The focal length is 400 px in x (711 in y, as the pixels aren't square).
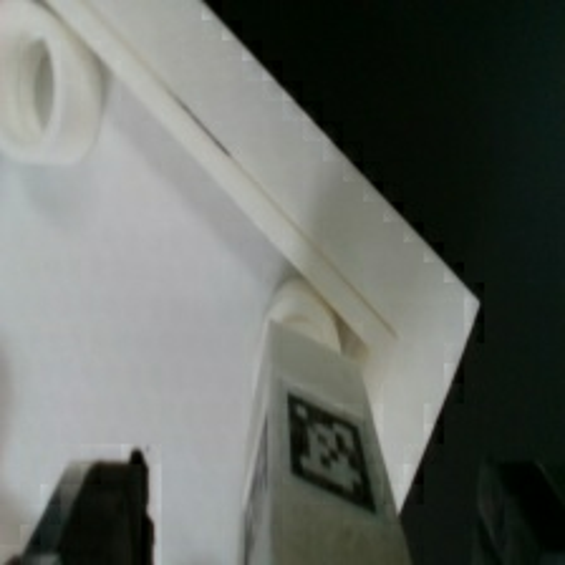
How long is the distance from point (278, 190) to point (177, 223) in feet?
0.170

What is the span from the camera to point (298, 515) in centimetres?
7.9

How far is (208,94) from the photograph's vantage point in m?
0.136

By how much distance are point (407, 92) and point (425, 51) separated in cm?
1.1

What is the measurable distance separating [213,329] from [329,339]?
0.174 ft

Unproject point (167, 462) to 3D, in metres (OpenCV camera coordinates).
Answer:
(-0.052, 0.046, 0.176)

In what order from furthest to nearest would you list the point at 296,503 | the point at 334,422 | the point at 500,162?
the point at 500,162 → the point at 334,422 → the point at 296,503

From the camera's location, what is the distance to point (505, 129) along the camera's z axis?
156 mm

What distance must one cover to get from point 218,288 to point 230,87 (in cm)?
5.2

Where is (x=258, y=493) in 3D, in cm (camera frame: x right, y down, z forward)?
(-0.7, 2.8, 9.3)

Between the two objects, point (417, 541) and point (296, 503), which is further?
point (417, 541)

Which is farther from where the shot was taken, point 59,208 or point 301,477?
point 59,208

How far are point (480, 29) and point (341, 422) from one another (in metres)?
0.108

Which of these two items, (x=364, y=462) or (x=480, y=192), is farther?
(x=480, y=192)

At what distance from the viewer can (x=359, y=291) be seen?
0.138m

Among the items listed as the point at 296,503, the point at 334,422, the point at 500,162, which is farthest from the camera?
the point at 500,162

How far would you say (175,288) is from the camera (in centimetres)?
16.9

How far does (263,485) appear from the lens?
8.9cm

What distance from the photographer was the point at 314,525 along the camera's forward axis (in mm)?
79

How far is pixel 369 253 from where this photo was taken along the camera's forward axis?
137 millimetres

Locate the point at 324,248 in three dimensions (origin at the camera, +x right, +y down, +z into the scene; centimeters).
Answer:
(1.3, -0.6, 13.8)

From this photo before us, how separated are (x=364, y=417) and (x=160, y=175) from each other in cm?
10.2

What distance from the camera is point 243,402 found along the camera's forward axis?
0.561 feet
